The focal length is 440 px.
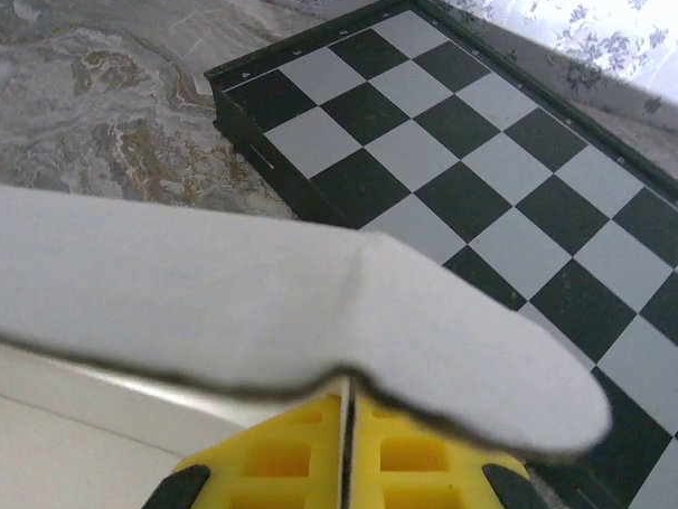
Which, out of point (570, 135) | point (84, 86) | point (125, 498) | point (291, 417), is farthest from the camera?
point (84, 86)

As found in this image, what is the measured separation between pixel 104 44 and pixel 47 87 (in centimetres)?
5.7

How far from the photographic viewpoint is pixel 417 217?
0.739 ft

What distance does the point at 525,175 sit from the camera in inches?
9.77

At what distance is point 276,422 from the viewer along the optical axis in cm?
7.9

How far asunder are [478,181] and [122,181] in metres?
0.210

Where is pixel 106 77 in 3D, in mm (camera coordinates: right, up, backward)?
(-164, 125, -305)

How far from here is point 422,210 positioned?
22.7cm

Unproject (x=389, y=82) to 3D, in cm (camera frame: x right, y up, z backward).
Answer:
(3.2, 10.9, -27.5)

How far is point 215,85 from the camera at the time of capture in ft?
0.839

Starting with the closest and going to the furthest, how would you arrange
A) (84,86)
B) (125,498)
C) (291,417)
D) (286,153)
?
(291,417), (125,498), (286,153), (84,86)

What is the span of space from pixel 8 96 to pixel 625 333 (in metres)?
0.391

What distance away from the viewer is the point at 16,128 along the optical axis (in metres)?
0.275

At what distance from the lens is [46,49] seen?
31.2cm

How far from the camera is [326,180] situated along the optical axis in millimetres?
231

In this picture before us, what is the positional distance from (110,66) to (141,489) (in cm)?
28.3

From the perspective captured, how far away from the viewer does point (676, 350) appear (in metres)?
0.204

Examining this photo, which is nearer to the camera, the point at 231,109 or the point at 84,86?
the point at 231,109

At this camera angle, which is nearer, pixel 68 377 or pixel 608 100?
pixel 68 377

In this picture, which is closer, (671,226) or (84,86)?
(671,226)

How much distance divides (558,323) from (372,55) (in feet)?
0.658

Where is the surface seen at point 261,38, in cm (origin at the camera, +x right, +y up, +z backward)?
(-6.2, 17.2, -34.4)

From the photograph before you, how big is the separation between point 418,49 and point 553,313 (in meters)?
0.195
